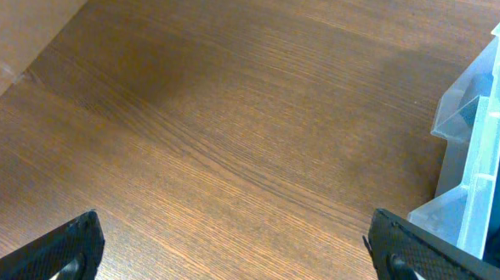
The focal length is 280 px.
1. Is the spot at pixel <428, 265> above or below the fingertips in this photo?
Below.
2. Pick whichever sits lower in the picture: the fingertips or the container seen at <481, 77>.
The fingertips.
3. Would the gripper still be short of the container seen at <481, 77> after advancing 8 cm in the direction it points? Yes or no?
Yes.
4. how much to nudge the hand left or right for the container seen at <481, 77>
Right by 24.1 cm.
